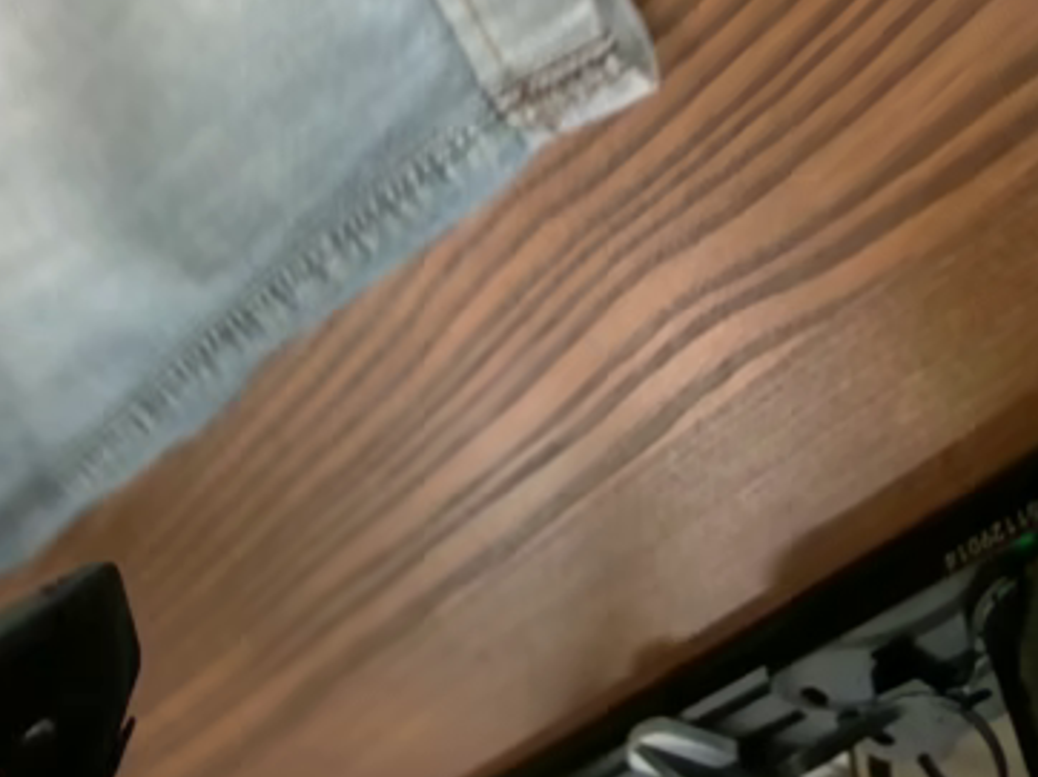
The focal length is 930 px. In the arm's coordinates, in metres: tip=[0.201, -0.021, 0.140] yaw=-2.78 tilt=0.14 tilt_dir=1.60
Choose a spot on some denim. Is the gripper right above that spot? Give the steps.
Denim: at (153, 21)
Going straight down, the gripper lands at: (631, 98)
Error right in the image ≈ -0.116 m
Error up in the image ≈ 0.012 m
Image right, in the arm's axes = (cos(yaw), sin(yaw)) = (cos(-2.78), sin(-2.78)) = (-0.935, -0.354)
Image up, in the arm's axes = (-sin(yaw), cos(yaw)) = (0.354, -0.935)
Move = error right × image right + error up × image up = -0.116 × (-0.935, -0.354) + 0.012 × (0.354, -0.935) = (0.113, 0.030) m
Target = tip + move = (0.201, -0.021) + (0.113, 0.030) = (0.314, 0.009) m
Length of the move = √(0.113² + 0.030²) = 0.117 m
Lined up (within 0.02 m)? 0.117 ≥ 0.02, so no
